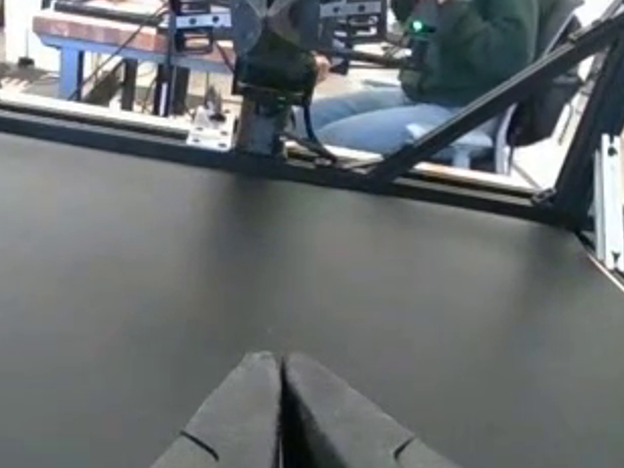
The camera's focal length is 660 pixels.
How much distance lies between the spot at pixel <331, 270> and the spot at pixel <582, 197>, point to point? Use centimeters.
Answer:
36.6 centimeters.
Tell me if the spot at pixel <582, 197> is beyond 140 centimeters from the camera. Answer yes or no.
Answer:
No.
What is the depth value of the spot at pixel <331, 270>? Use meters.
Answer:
0.551 meters.
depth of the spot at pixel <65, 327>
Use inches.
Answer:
15.5 inches.
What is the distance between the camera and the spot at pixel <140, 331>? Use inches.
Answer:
16.1 inches.
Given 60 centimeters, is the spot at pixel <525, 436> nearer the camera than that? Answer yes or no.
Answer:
Yes.
